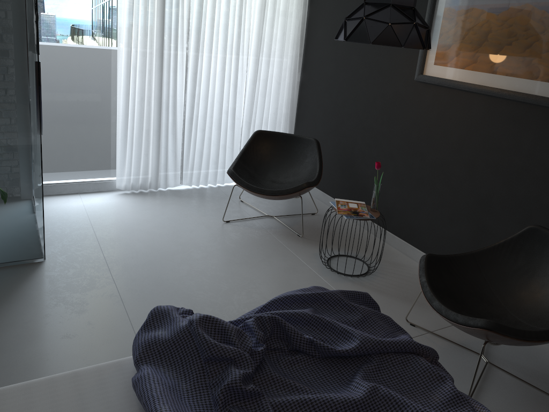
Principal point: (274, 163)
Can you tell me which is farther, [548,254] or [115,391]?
[548,254]

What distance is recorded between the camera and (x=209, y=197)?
450cm

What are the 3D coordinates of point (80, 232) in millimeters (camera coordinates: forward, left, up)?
(3520, 1441, -511)

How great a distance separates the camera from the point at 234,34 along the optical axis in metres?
4.48

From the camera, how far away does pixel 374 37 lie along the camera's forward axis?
2.74m

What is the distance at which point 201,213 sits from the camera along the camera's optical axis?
409cm

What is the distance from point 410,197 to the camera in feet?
12.0

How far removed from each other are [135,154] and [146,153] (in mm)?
101

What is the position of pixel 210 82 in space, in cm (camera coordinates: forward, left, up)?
(450, 60, 77)

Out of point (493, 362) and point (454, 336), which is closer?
point (493, 362)

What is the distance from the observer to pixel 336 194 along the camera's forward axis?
4.48m

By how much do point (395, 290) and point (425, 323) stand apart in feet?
1.20

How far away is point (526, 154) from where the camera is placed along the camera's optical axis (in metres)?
2.81

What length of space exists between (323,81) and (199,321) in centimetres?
339

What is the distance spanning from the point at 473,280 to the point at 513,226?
498 mm

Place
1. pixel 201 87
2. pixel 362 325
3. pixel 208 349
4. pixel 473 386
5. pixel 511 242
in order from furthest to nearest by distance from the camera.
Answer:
pixel 201 87
pixel 511 242
pixel 473 386
pixel 362 325
pixel 208 349

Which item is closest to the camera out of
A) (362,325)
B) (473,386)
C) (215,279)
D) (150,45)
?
(362,325)

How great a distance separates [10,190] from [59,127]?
1.32m

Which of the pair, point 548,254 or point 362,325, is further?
point 548,254

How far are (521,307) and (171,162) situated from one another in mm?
3142

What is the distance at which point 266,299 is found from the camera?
292 cm

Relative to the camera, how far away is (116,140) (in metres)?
4.33

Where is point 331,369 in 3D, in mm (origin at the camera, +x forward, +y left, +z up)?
(1572, -190, -682)
